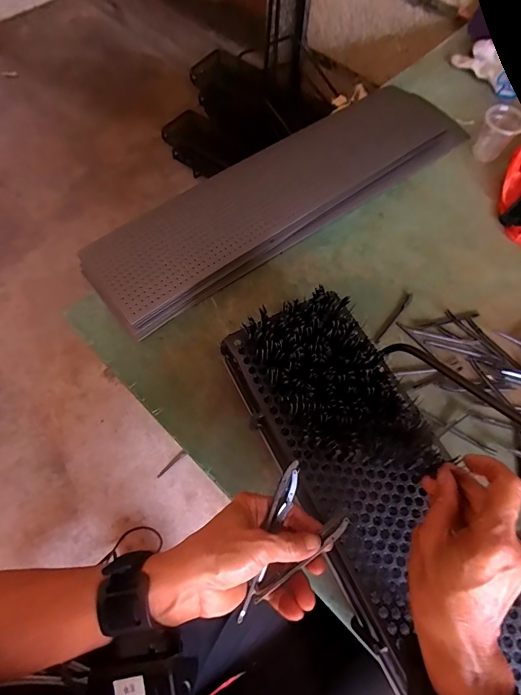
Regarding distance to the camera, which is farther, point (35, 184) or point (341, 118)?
point (35, 184)

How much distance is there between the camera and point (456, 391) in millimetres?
484

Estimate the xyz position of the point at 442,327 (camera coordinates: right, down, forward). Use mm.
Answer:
(250, -27, 525)

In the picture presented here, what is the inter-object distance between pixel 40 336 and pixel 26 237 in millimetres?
409

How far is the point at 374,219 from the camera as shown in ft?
1.997

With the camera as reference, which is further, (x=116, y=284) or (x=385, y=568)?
(x=116, y=284)

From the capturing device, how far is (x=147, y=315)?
474mm

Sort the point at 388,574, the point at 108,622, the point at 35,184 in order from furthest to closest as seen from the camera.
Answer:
the point at 35,184
the point at 388,574
the point at 108,622

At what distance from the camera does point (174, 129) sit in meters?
1.343

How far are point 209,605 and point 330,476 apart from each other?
14.8cm

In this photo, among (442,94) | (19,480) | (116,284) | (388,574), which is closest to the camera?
(388,574)

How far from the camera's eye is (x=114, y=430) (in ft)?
3.288

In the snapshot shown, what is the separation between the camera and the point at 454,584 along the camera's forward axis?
0.235 metres

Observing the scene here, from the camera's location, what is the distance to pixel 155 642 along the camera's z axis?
0.852ft

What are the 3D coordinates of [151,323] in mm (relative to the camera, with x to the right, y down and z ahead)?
(-139, -31, 485)

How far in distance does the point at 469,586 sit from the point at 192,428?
0.301 metres

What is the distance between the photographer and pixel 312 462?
35.8 cm

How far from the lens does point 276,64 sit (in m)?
1.205

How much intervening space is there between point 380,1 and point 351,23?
12.3 cm

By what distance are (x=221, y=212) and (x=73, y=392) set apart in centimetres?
73.9

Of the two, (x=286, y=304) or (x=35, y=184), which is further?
(x=35, y=184)

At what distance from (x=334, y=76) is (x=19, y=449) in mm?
1444

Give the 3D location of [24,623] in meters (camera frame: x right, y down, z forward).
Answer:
(-0.155, 0.181, 0.251)
